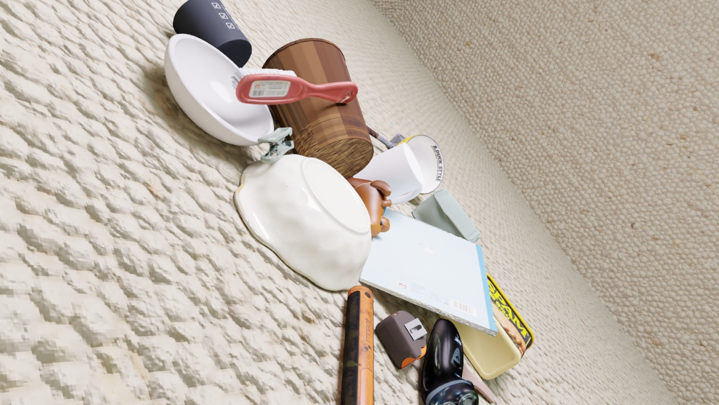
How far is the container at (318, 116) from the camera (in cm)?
72.7
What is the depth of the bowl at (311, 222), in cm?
60.0
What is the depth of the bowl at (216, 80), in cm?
58.6
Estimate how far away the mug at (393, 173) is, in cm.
82.7
